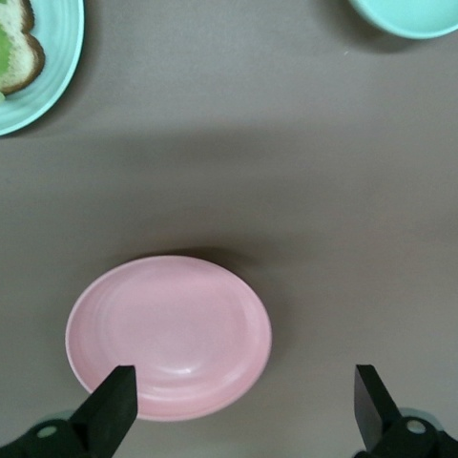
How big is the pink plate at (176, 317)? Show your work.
Actual size ≈ 19.6 cm
Opposite edges: (66, 338), (270, 338)
Size in the image = 270 - 66 = 204 px
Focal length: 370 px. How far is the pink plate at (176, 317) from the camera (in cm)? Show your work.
Distance from the camera = focal length * actual size / size in the image = 370 * 19.6 / 204 = 35.5 cm
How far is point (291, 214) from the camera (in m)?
0.364
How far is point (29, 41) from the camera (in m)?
0.268
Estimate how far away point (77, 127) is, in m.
0.306
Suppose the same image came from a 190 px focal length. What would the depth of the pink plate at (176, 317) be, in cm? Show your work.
Distance from the camera = focal length * actual size / size in the image = 190 * 19.6 / 204 = 18.3 cm
